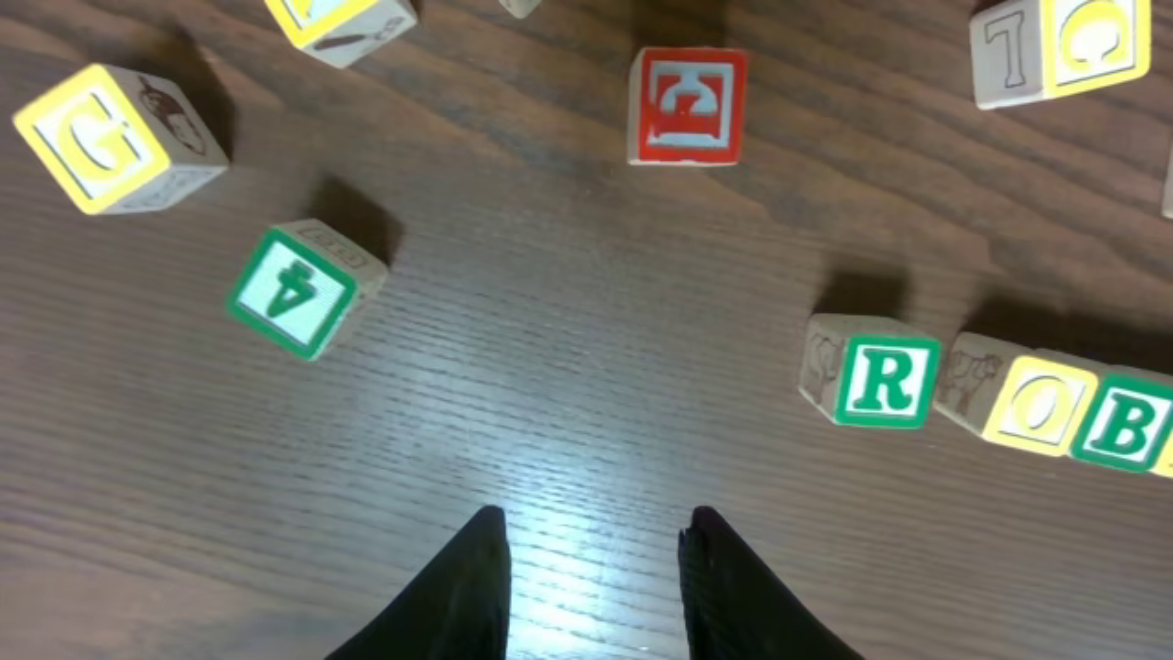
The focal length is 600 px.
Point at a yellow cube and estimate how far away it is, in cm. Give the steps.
Position in the image: (120, 138)
Edges: (58, 183), (186, 97)
Span in the image = √((186 − 58)² + (183 − 97)²) = 154 px
Real span ≈ 4.2 cm
Distance from the camera = focal length × real span ÷ span in the image = 600 × 4.2 ÷ 154 = 16.4 cm
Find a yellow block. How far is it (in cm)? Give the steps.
Position in the image: (1049, 391)
Edges: (1024, 448), (1060, 363)
Span in the image = √((1060 − 1024)² + (448 − 363)²) = 92 px
Real span ≈ 2.9 cm
Distance from the camera = focal length × real span ÷ span in the image = 600 × 2.9 ÷ 92 = 18.9 cm
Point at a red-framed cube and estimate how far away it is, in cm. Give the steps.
Position in the image: (686, 110)
Edges: (688, 48), (688, 164)
Span in the image = 164 − 48 = 116 px
Real span ≈ 3.0 cm
Distance from the camera = focal length × real span ÷ span in the image = 600 × 3.0 ÷ 116 = 15.5 cm
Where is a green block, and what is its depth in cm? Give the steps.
Position in the image: (889, 363)
Edges: (879, 427), (895, 338)
Span in the image = √((895 − 879)² + (427 − 338)²) = 90 px
Real span ≈ 2.9 cm
Distance from the camera = focal length × real span ÷ span in the image = 600 × 2.9 ÷ 90 = 19.3 cm
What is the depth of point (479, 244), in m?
0.199
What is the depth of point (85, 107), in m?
0.157
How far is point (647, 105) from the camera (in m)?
0.162
